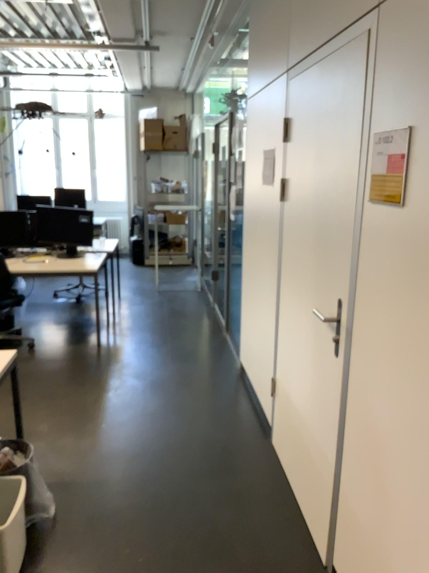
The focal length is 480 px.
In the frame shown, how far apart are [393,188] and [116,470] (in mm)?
2062

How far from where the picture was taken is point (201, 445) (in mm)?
2840

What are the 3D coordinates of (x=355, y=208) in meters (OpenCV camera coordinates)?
(0.49, -0.25, 1.65)

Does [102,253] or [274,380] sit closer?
[274,380]

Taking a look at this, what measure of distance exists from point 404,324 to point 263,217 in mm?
2009

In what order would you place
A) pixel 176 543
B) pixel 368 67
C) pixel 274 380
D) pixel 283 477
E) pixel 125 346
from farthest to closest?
pixel 125 346
pixel 274 380
pixel 283 477
pixel 176 543
pixel 368 67

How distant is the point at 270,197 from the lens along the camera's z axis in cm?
311

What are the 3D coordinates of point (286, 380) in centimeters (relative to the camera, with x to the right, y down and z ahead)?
(39, 53, 257)

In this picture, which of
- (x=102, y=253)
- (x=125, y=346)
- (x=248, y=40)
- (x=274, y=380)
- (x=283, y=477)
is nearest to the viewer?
(x=283, y=477)

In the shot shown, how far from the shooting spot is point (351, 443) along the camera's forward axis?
173cm

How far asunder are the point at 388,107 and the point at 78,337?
147 inches

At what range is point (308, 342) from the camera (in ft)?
7.20

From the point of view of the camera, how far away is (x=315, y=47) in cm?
202

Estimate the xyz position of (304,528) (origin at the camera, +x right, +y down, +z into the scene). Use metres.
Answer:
(0.42, 1.15, 2.23)

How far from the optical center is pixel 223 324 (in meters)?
4.82

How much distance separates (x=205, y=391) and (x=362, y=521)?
6.51 ft

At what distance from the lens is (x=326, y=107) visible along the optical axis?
75.6 inches

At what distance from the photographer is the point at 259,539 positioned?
7.02 ft

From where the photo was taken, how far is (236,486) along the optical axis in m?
2.48

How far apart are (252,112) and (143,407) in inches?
84.3

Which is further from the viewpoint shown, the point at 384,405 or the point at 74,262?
the point at 74,262

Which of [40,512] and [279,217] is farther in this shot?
[279,217]

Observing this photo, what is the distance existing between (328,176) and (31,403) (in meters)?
2.53
